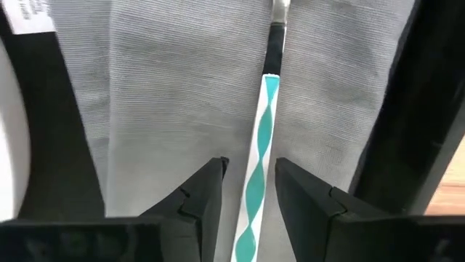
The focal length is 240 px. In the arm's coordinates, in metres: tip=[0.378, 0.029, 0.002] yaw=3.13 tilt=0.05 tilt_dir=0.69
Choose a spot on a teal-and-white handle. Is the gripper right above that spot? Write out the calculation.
Teal-and-white handle: at (263, 145)
Where the gripper would land: (254, 171)
Error right in the image ~ 0.003 m
Error up in the image ~ 0.013 m
Image right, in the arm's axes = (cos(yaw), sin(yaw)) = (cos(3.13), sin(3.13)) = (-1.000, 0.012)
Image up, in the arm's axes = (-sin(yaw), cos(yaw)) = (-0.012, -1.000)
Move = error right * image right + error up * image up = 0.003 * (-1.000, 0.012) + 0.013 * (-0.012, -1.000) = (-0.003, -0.013) m
New position = tip + move = (0.378, 0.029) + (-0.003, -0.013) = (0.375, 0.016) m
Length of the move = sqrt((-0.003)**2 + (-0.013)**2) = 0.013 m
Lined up (within 0.02 m)? 0.013 < 0.02, so yes
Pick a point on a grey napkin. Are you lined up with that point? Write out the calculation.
Grey napkin: at (174, 109)
Where the gripper would land: (254, 171)
Error right in the image ~ -0.035 m
Error up in the image ~ 0.029 m
Image right, in the arm's axes = (cos(yaw), sin(yaw)) = (cos(3.13), sin(3.13)) = (-1.000, 0.012)
Image up, in the arm's axes = (-sin(yaw), cos(yaw)) = (-0.012, -1.000)
Move = error right * image right + error up * image up = -0.035 * (-1.000, 0.012) + 0.029 * (-0.012, -1.000) = (0.035, -0.029) m
New position = tip + move = (0.378, 0.029) + (0.035, -0.029) = (0.413, 0.000) m
Length of the move = sqrt(0.035**2 + (-0.029)**2) = 0.045 m
Lined up (within 0.02 m)? 0.045 >= 0.02, so no
